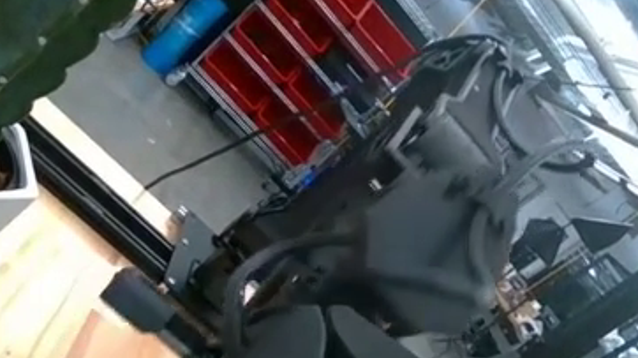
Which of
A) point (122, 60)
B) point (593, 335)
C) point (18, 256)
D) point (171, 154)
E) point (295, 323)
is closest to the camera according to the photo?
point (295, 323)

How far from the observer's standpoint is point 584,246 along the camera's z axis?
510.7 cm

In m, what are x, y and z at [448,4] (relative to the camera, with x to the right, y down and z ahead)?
(1.021, -1.384, 4.819)

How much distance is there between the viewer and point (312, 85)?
458.8 cm

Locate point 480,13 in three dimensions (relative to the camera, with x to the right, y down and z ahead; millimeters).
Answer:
(1291, -1328, 4887)

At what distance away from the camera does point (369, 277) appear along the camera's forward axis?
0.785 feet

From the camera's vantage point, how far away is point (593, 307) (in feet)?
2.398

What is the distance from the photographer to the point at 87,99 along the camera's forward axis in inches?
117.95

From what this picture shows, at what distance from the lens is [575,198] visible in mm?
5243

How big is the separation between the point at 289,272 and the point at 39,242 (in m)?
0.362

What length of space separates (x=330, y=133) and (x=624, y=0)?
2242mm

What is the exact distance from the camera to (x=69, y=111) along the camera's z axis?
2728mm

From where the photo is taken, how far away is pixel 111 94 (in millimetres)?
3330

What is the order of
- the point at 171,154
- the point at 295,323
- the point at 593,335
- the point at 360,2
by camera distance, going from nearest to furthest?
the point at 295,323 < the point at 593,335 < the point at 171,154 < the point at 360,2

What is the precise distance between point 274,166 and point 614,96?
2.786 metres

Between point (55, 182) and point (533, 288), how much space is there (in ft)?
17.292

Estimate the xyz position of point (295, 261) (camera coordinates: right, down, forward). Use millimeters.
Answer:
(-13, 44, 301)

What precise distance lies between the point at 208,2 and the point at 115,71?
3.294 feet

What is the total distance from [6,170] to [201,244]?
1.385ft

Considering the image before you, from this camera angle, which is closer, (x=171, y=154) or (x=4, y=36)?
(x=4, y=36)

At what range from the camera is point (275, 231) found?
0.635 metres

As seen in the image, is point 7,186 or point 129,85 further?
point 129,85

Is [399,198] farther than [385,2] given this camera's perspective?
No
